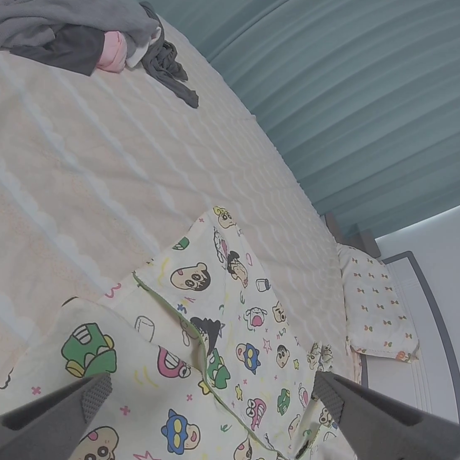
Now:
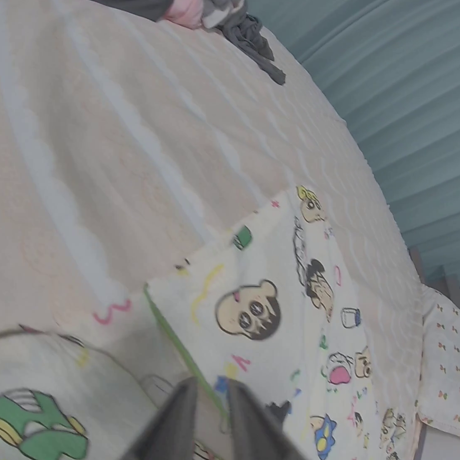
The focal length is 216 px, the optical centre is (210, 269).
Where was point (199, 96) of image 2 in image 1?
[139, 156]
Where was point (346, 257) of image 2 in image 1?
[255, 245]
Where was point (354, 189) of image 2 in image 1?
[262, 185]
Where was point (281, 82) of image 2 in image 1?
[195, 105]
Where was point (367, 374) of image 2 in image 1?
[282, 319]
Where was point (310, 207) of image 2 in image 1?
[224, 218]
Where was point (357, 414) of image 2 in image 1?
[280, 345]
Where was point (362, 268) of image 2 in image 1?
[269, 249]
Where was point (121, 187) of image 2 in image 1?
[117, 245]
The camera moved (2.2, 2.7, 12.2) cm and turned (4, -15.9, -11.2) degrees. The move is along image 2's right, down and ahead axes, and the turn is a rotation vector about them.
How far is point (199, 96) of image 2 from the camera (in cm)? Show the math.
Match in image 1: (139, 156)
Lens distortion: too large to triangulate
Depth: about 18.8 cm
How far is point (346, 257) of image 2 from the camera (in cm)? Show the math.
Match in image 1: (255, 245)
Lens distortion: too large to triangulate
Depth: about 26.6 cm
